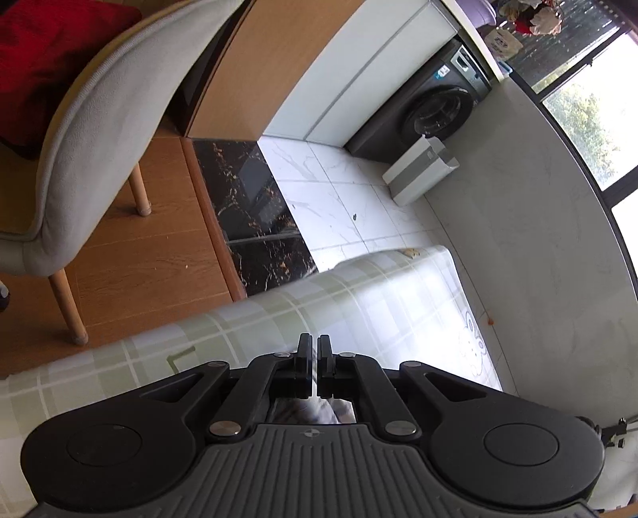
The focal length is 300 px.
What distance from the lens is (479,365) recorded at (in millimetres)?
352

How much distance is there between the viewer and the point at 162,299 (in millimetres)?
637

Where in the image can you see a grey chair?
(100, 120)

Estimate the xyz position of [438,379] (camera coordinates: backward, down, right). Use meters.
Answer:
(-0.082, 0.033, 0.038)

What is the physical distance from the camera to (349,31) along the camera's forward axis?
2.517ft

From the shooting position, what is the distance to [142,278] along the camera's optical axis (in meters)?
0.627

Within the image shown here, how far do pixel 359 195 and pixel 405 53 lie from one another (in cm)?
68.2

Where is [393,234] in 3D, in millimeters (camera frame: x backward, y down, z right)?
(-1354, -160, 370)

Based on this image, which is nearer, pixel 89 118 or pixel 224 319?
pixel 89 118

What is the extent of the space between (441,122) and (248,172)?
1.176 m

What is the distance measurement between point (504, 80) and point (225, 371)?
1986 mm

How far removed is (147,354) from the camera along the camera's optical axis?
0.491 ft

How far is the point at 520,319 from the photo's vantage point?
147.4 cm

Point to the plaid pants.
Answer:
(315, 413)

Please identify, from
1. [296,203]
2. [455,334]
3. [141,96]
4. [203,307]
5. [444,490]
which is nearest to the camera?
[444,490]

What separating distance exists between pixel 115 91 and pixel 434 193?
1.877m

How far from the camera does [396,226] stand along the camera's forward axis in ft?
4.591

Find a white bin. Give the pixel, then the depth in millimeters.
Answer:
[419, 171], 1351 millimeters

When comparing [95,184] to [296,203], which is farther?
[296,203]

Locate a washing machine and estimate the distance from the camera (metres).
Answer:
[439,108], 1.365 metres

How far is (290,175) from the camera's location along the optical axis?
1.125 meters
